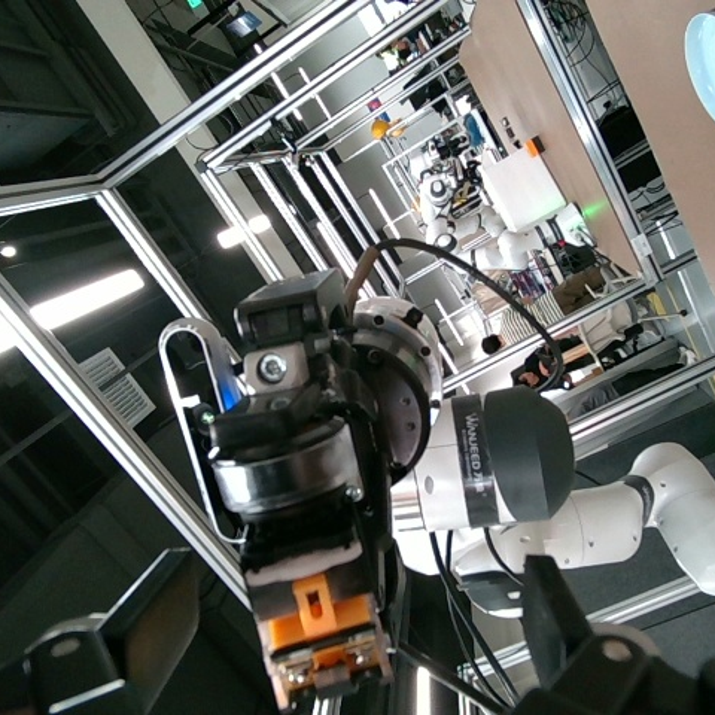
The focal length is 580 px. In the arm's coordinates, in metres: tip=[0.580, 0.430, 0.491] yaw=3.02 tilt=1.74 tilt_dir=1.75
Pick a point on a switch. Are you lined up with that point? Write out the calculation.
Switch: at (319, 627)
Going straight down, the gripper lands at: (365, 569)
Offset right in the image ~ 0.008 m, after correcting for the viewing angle (in raw pixels, the point is left of the landing spot)
Offset up in the image ~ 0.005 m, after correcting for the viewing angle (in raw pixels, the point is below the landing spot)
Image right, in the arm's axes = (cos(yaw), sin(yaw)) = (cos(3.02), sin(3.02)) = (-0.993, 0.121)
Image up, in the arm's axes = (-sin(yaw), cos(yaw)) = (-0.121, -0.993)
Move = offset right * image right + offset up * image up = 0.008 * (-0.993, 0.121) + 0.005 * (-0.121, -0.993) = (-0.009, -0.004) m
New position = tip + move = (0.580, 0.430) + (-0.009, -0.004) = (0.571, 0.426) m
Length of the move = sqrt((-0.009)**2 + (-0.004)**2) = 0.010 m
Lined up (within 0.02 m)? 0.010 < 0.02, so yes
